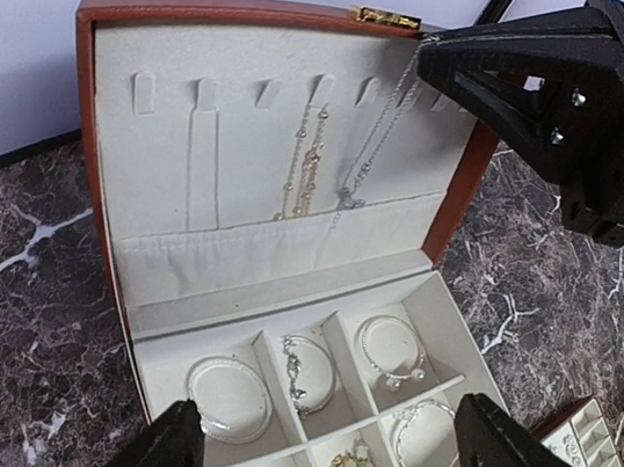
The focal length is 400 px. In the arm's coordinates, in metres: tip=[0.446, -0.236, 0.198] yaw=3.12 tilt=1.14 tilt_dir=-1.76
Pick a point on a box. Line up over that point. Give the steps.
Box: pixel (209, 92)
Going straight down, the gripper lands at: (236, 456)
Gap right in the image ≈ -0.051 m
Gap up in the image ≈ 0.116 m
Image right, in the arm's axes = (cos(yaw), sin(yaw)) = (cos(3.12), sin(3.12)) = (-1.000, 0.022)
Image up, in the arm's axes = (-sin(yaw), cos(yaw)) = (-0.022, -1.000)
Move = gap right · image right + gap up · image up = -0.051 · (-1.000, 0.022) + 0.116 · (-0.022, -1.000) = (0.048, -0.117) m
New position = tip + move = (0.446, -0.236) + (0.048, -0.117) = (0.494, -0.353) m
Length of the move = √(0.048² + (-0.117)²) = 0.126 m
Lined up before the move (within 0.02 m)? 0.126 ≥ 0.02, so no
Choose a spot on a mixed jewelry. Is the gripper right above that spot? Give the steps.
Mixed jewelry: pixel (394, 379)
Going straight down, the gripper lands at: (236, 456)
Gap right in the image ≈ 0.116 m
Gap up in the image ≈ 0.064 m
Image right, in the arm's axes = (cos(yaw), sin(yaw)) = (cos(3.12), sin(3.12)) = (-1.000, 0.022)
Image up, in the arm's axes = (-sin(yaw), cos(yaw)) = (-0.022, -1.000)
Move = gap right · image right + gap up · image up = 0.116 · (-1.000, 0.022) + 0.064 · (-0.022, -1.000) = (-0.117, -0.061) m
New position = tip + move = (0.446, -0.236) + (-0.117, -0.061) = (0.329, -0.297) m
Length of the move = √((-0.117)² + (-0.061)²) = 0.132 m
Lined up (within 0.02 m)? 0.132 ≥ 0.02, so no
